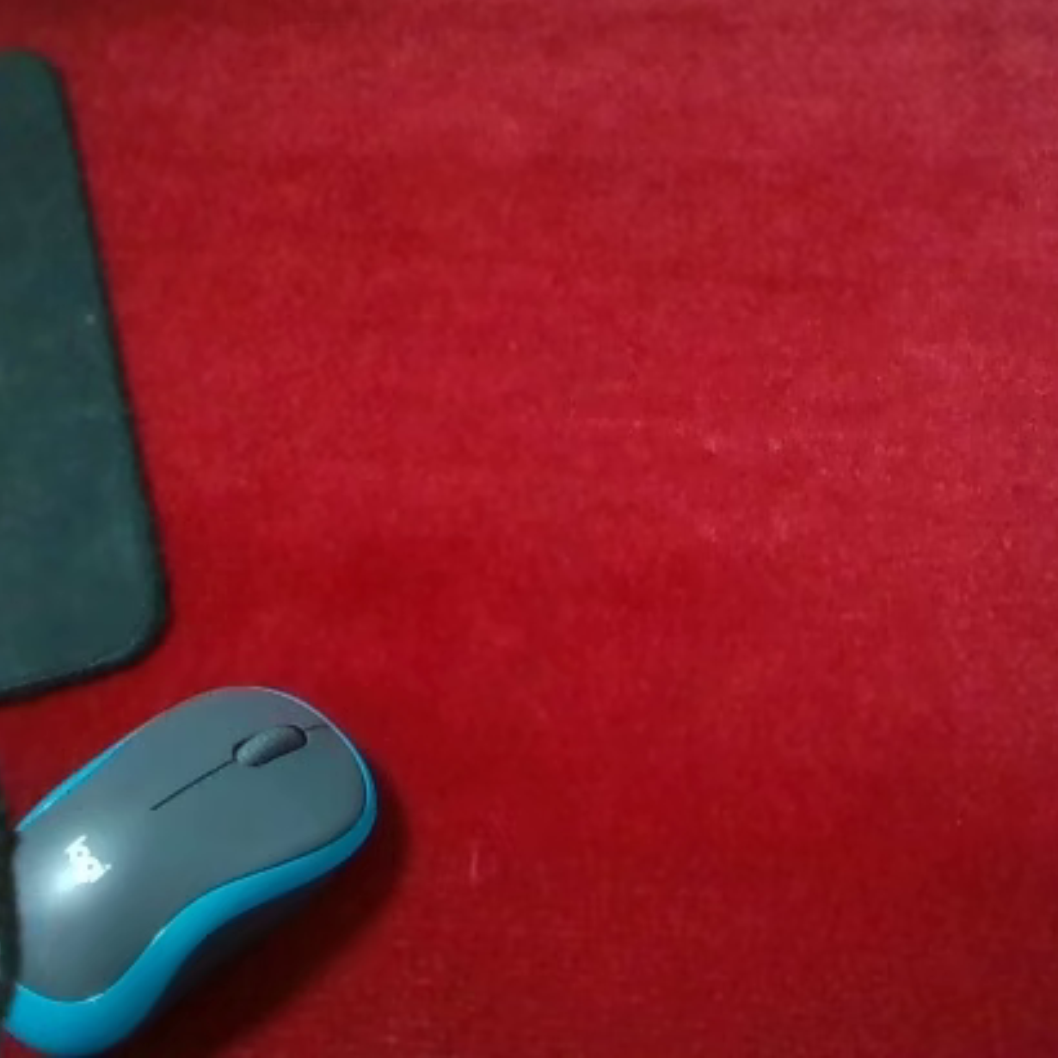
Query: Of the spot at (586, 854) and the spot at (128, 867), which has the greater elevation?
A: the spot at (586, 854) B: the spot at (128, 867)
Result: B: the spot at (128, 867)
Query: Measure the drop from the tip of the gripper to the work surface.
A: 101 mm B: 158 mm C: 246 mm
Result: C: 246 mm
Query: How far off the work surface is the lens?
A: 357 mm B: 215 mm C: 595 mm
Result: A: 357 mm
